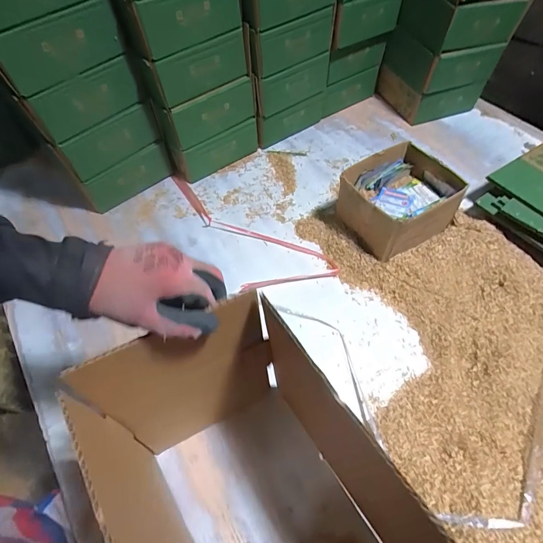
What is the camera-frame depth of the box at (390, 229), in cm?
67.0
